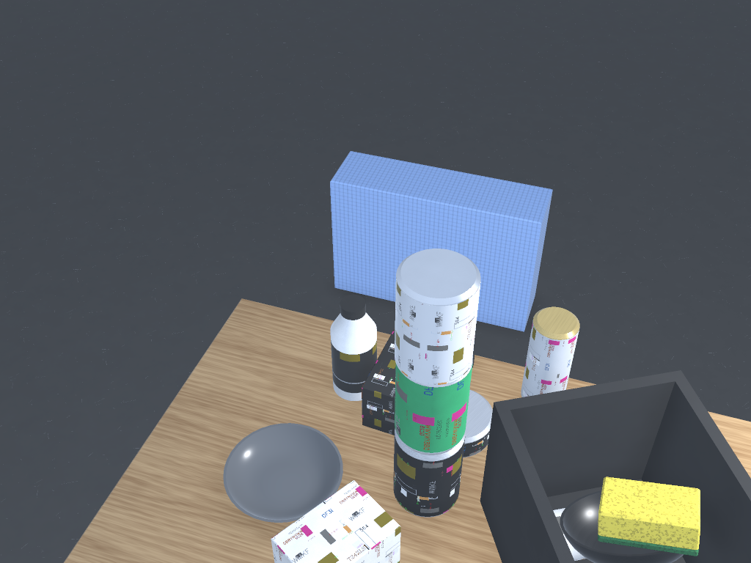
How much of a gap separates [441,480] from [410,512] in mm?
72

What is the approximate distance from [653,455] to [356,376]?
0.350m

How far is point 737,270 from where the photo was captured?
8.819ft

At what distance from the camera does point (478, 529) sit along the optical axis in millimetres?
931

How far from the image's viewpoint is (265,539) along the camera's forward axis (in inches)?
36.31

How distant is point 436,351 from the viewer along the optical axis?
29.88 inches

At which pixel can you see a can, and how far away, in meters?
(550, 351), 0.979 meters

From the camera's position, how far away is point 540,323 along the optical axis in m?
0.977

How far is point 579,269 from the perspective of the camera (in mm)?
2695

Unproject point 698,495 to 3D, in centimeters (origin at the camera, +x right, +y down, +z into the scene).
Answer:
(29.2, 19.4, 77.6)

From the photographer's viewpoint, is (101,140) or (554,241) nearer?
(554,241)

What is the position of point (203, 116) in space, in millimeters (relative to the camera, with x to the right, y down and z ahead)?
(-678, -650, 3381)

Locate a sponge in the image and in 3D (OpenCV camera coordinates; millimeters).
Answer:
(650, 516), at (242, 208, 757)

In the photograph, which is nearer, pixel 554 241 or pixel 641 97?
pixel 554 241

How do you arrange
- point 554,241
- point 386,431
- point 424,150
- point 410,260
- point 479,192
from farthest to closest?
point 424,150, point 554,241, point 479,192, point 386,431, point 410,260

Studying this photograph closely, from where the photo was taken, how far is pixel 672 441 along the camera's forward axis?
88.8cm

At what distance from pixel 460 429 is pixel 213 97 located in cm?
287.6

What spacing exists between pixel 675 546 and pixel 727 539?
87mm

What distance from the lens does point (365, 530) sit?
0.743 metres
